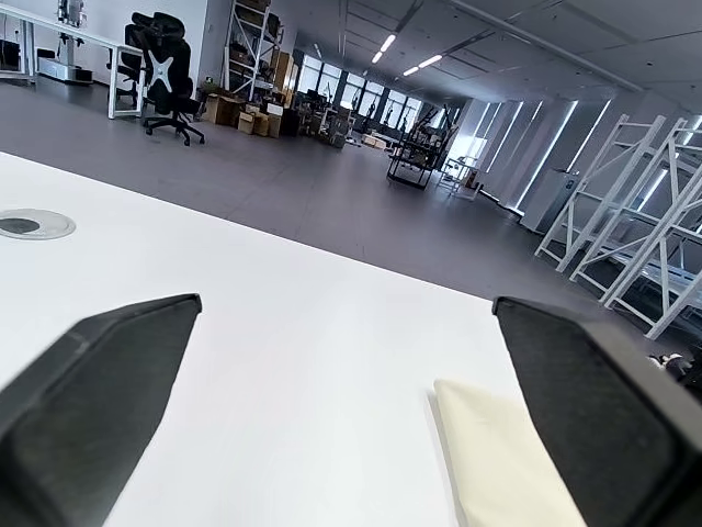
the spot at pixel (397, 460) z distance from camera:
204 mm
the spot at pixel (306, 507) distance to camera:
168 mm
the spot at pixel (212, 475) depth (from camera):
164 mm
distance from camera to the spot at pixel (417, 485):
194 mm
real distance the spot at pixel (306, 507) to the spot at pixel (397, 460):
63 mm
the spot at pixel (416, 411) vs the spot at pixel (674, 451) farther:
the spot at pixel (416, 411)
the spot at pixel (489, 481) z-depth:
209 mm
